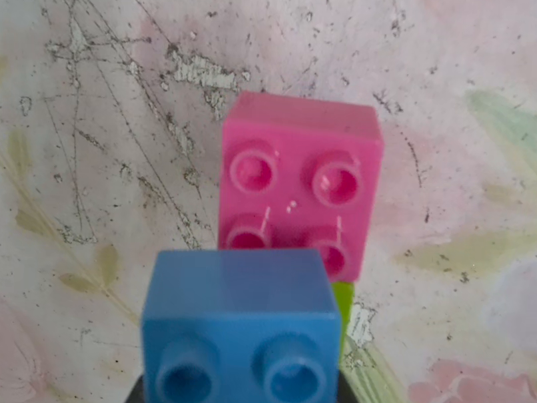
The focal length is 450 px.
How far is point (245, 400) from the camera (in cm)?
7.2
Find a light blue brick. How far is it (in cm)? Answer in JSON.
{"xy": [242, 317], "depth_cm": 6.9}
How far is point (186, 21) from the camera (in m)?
0.203
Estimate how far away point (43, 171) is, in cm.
25.2
